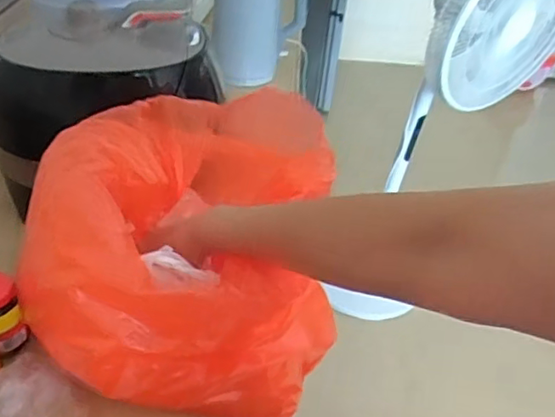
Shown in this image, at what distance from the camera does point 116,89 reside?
0.734m

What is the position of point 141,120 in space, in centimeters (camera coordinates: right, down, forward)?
(-14.3, -9.2, 59.2)

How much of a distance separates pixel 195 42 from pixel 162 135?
0.231 meters

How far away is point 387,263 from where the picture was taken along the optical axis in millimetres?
416

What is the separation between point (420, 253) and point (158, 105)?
0.349 meters

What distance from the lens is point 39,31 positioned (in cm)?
74.8

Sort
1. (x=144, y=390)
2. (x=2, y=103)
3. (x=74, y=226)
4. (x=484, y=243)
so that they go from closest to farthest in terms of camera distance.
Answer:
(x=484, y=243), (x=74, y=226), (x=144, y=390), (x=2, y=103)

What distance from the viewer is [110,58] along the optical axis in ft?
2.491

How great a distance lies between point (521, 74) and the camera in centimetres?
155.1

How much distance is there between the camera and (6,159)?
0.772m

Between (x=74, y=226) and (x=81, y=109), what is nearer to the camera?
(x=74, y=226)

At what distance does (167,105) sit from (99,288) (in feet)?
0.902

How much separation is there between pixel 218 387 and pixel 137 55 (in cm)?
45.9

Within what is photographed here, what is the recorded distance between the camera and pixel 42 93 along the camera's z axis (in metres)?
0.717

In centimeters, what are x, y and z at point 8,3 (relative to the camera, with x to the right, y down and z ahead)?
(-51.4, -39.0, 105.8)

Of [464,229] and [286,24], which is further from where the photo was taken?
[286,24]

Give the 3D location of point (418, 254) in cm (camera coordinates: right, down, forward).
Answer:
(9.2, 3.1, 39.7)

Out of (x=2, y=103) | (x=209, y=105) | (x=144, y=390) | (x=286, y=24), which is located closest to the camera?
(x=144, y=390)

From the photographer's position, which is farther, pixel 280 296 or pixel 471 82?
pixel 471 82

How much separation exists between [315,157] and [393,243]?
0.237m

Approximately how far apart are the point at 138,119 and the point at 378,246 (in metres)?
0.298

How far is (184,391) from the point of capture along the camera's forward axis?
0.504 metres

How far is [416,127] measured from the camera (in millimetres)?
1646
